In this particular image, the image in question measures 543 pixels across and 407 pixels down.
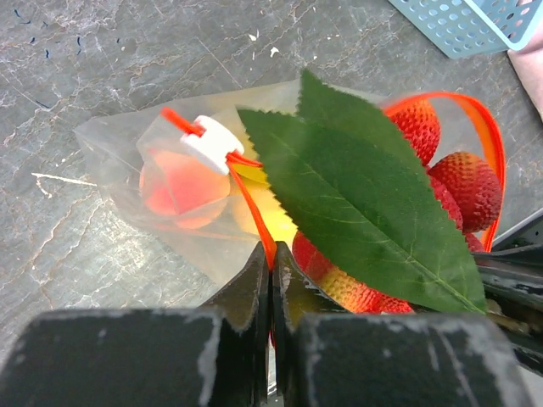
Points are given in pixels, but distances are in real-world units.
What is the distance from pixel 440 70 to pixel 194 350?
46.5cm

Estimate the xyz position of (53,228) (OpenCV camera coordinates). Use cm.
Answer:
(-20.6, 2.4, 30.2)

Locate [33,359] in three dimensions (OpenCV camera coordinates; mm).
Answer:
(-23, 15, 31)

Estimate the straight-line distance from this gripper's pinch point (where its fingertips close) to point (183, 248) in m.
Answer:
0.217

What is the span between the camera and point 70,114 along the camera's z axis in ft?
0.955

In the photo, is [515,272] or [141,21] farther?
[141,21]

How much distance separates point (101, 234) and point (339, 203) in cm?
29.0

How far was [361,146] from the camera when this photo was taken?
91 millimetres

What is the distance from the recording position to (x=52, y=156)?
292mm

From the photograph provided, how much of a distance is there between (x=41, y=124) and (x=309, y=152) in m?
0.293

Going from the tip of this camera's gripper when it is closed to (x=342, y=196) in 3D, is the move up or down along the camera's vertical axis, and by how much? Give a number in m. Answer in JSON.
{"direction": "up", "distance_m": 0.021}

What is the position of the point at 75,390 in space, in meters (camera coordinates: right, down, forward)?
(-0.018, 0.017, 0.029)

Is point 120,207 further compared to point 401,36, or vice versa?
point 401,36

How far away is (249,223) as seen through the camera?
355 mm

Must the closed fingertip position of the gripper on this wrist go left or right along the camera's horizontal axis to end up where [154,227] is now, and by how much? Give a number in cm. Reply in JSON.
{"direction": "left", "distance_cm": 11.9}

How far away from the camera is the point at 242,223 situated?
1.161 feet

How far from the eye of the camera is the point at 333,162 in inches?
3.64

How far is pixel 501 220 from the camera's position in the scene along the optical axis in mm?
483

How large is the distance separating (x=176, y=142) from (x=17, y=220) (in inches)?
6.14

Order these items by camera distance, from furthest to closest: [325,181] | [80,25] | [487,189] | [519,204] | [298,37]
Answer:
[519,204] > [298,37] > [80,25] > [487,189] > [325,181]

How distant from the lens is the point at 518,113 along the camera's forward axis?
1.503ft

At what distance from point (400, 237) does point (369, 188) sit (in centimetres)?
1.8

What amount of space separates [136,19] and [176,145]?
116 millimetres

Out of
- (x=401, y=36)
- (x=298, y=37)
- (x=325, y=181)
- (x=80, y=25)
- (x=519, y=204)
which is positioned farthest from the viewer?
(x=519, y=204)

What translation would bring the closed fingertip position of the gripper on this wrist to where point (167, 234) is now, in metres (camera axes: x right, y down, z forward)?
(-0.108, 0.013, 0.186)

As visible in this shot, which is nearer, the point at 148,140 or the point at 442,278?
the point at 442,278

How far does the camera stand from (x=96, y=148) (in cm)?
30.2
